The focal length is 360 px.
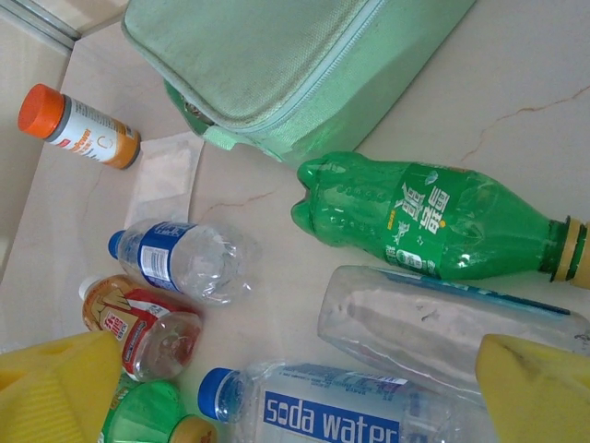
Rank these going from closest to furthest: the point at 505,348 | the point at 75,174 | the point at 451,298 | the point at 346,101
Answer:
the point at 505,348 → the point at 451,298 → the point at 346,101 → the point at 75,174

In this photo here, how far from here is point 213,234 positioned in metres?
0.257

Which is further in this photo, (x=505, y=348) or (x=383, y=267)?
(x=383, y=267)

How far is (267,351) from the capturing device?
0.271 meters

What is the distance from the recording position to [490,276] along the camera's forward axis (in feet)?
0.577

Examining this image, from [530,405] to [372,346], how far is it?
112 mm

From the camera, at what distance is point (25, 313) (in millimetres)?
476

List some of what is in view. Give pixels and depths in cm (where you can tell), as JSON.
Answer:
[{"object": "green bottle", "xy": [433, 221], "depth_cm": 17.3}, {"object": "red-labelled bottle", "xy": [138, 323], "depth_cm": 27.0}, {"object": "soda water bottle", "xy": [323, 411]}, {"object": "clear bottle", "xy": [433, 329]}]

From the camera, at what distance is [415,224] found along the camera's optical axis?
178 millimetres

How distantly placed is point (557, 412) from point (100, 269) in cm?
43.4

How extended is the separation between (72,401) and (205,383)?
180 mm

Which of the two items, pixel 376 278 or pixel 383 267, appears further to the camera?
pixel 383 267

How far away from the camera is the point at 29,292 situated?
48.4 cm

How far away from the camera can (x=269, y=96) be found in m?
0.207

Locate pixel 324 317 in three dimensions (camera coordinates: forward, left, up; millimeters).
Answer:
(199, -17, -53)

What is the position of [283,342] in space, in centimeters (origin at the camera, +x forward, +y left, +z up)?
(26.6, 0.7, -8.9)

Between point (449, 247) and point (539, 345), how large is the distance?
91 mm

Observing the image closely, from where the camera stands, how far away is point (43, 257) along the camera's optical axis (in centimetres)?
48.5
